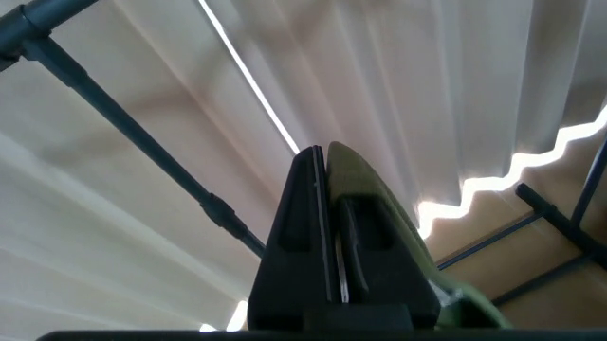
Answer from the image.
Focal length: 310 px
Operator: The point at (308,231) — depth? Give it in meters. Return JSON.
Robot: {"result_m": 0.091}
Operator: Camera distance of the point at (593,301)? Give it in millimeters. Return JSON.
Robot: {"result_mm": 820}
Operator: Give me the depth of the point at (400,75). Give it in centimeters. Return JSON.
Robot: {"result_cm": 70.2}
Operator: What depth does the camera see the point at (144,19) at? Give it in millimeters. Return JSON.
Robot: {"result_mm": 489}
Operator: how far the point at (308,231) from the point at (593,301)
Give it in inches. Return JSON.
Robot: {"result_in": 44.2}
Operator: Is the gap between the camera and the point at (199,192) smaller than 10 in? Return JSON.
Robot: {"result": false}
